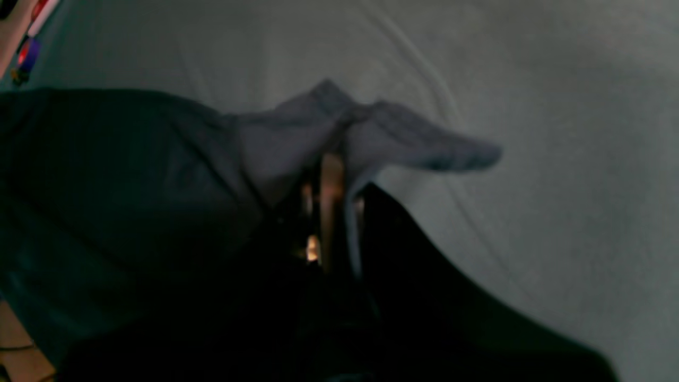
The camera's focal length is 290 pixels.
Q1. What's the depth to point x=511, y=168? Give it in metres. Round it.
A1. 0.16 m

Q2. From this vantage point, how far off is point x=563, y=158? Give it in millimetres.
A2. 153 mm

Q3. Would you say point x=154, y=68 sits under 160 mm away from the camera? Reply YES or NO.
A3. NO

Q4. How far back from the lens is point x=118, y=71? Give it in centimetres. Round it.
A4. 32 cm

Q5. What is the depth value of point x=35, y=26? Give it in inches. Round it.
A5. 17 in

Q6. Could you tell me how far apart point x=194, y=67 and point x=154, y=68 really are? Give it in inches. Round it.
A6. 2 in

